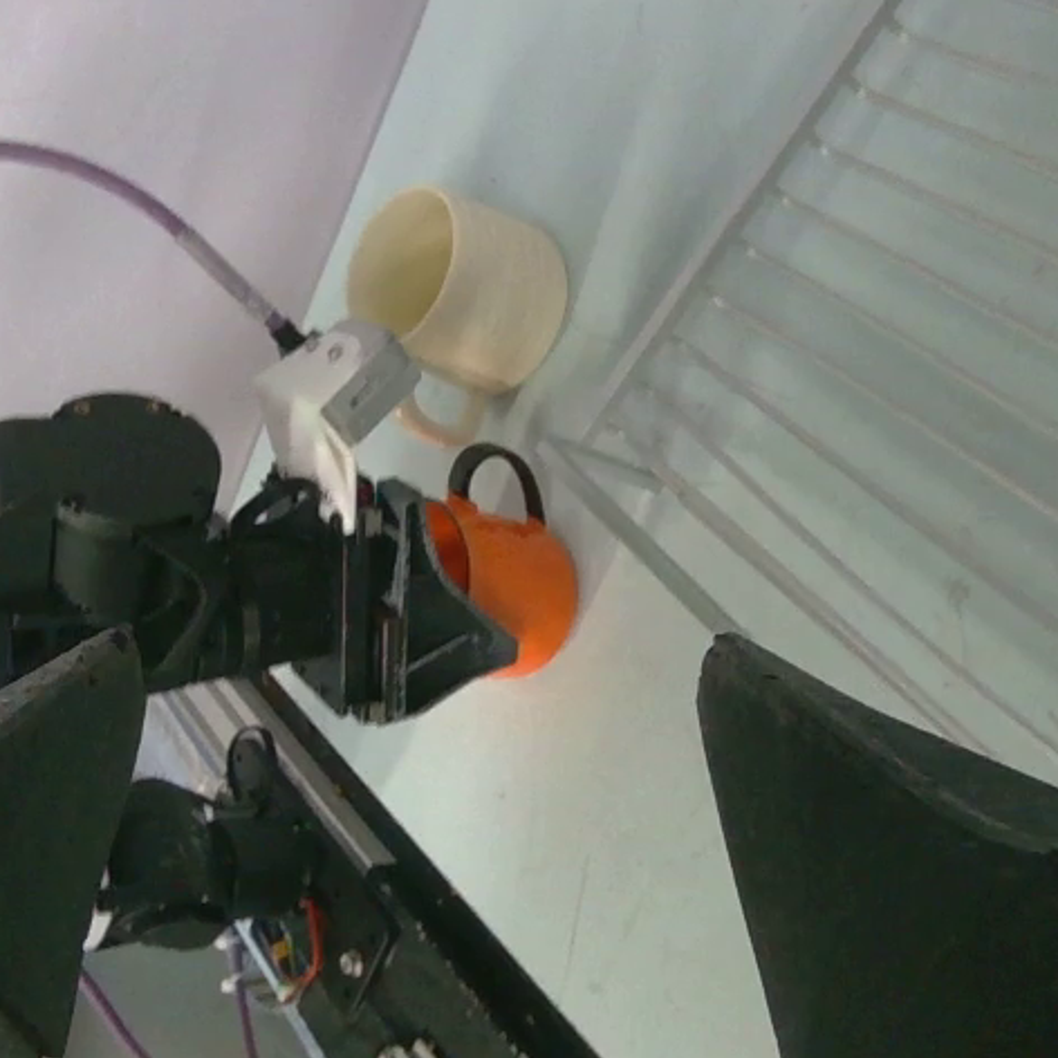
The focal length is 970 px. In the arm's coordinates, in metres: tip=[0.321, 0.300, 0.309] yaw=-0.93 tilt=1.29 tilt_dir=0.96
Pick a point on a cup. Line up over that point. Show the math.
Cup: at (458, 270)
Going straight down, the gripper lands at: (1028, 728)
Offset right in the image ≈ -0.197 m
Offset up in the image ≈ 0.232 m
Image right, in the arm's axes = (cos(yaw), sin(yaw)) = (cos(-0.93), sin(-0.93)) = (0.598, -0.802)
Image up, in the arm's axes = (-sin(yaw), cos(yaw)) = (0.802, 0.598)
Move = offset right × image right + offset up × image up = -0.197 × (0.598, -0.802) + 0.232 × (0.802, 0.598) = (0.068, 0.297) m
Target = tip + move = (0.321, 0.300) + (0.068, 0.297) = (0.389, 0.597) m
Length of the move = √(0.068² + 0.297²) = 0.305 m
Lined up already (within 0.02 m)? 0.305 ≥ 0.02, so no
